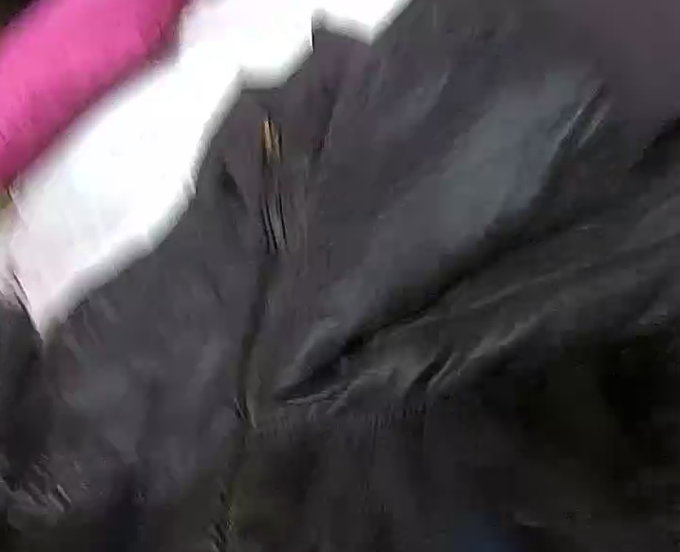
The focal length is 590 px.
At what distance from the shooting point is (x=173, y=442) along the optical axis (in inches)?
10.32

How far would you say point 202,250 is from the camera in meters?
0.344

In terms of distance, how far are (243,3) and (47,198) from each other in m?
0.328

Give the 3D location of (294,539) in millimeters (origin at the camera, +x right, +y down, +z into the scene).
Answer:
(-14, 88, 180)

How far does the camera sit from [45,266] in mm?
677

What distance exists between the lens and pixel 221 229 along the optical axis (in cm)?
34.0

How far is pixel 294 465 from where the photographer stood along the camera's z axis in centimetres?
20.2

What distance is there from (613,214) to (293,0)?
49.4 cm

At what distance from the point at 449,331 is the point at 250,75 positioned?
16.11 inches

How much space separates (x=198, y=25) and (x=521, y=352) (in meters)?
0.543

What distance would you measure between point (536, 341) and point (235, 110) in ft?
1.052

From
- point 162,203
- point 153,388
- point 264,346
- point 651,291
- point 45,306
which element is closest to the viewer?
point 651,291

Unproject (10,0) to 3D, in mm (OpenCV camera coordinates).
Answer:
(-577, -510, 845)

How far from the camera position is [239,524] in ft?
0.659

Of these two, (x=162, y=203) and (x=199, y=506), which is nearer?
(x=199, y=506)

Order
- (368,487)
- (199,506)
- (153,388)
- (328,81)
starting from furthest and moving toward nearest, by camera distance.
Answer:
(328,81) → (153,388) → (199,506) → (368,487)

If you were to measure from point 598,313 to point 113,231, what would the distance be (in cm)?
55.6

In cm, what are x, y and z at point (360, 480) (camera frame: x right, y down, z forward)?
(0.7, 6.6, 18.0)

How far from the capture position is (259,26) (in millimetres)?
542

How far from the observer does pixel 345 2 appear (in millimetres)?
501

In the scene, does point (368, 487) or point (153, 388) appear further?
point (153, 388)

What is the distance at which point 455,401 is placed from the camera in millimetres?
181

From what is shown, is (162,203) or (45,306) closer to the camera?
(162,203)
